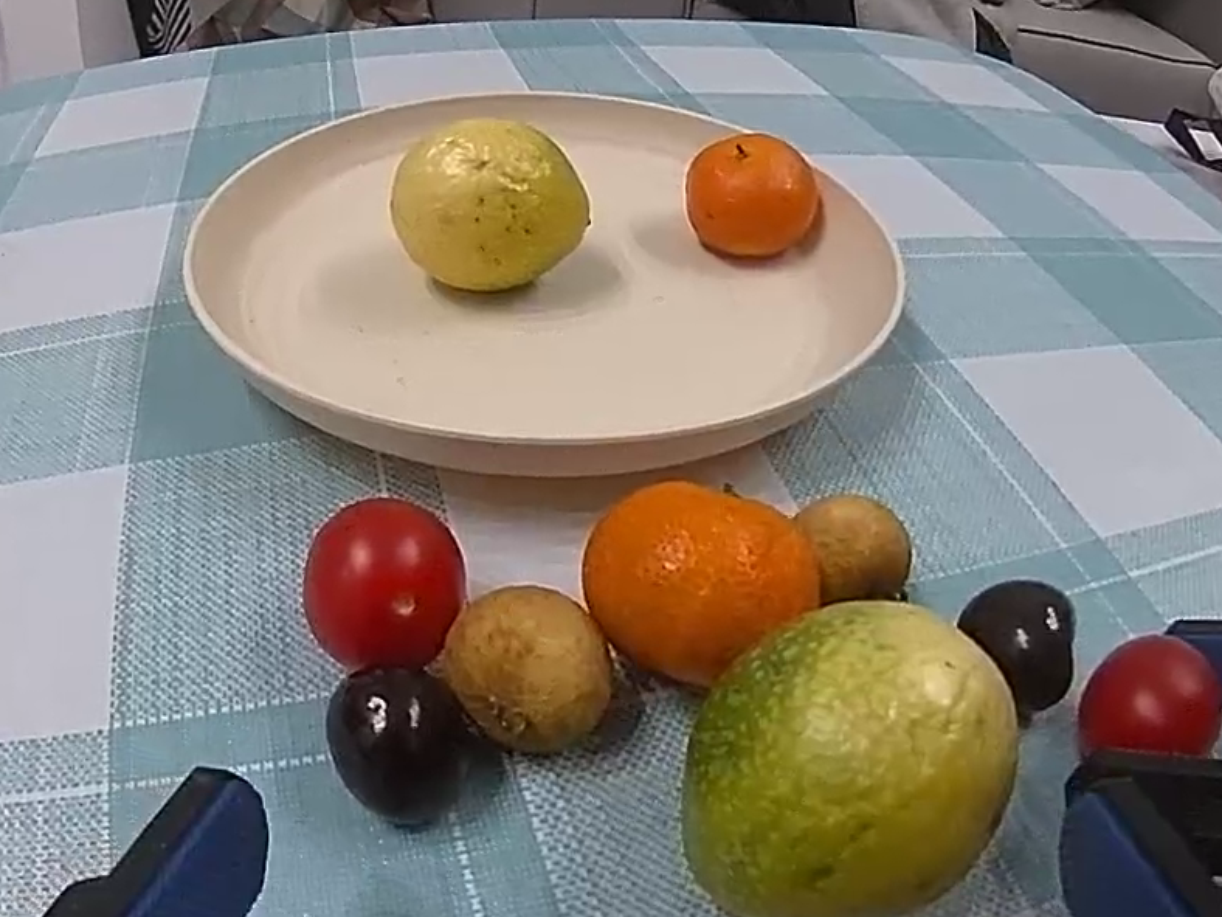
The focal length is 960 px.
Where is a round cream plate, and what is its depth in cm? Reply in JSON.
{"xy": [534, 401], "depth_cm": 22.8}
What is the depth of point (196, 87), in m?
0.383
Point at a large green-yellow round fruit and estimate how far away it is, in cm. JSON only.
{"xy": [852, 765], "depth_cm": 11.6}
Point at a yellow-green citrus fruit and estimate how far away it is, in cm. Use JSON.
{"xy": [490, 207], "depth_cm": 22.7}
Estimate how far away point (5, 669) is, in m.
0.156
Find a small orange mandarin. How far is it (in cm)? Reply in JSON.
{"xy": [754, 194], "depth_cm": 26.9}
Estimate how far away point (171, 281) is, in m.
0.259
